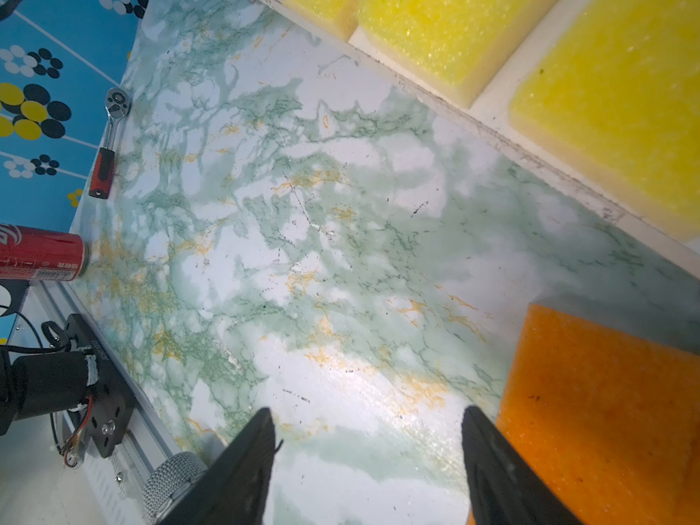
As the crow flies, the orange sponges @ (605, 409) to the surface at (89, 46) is 76.2 cm.
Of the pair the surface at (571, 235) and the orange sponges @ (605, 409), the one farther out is the surface at (571, 235).
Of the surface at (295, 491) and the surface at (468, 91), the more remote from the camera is the surface at (295, 491).
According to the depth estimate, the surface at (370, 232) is 21.7 cm from the camera.
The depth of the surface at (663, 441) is 11.3 cm.
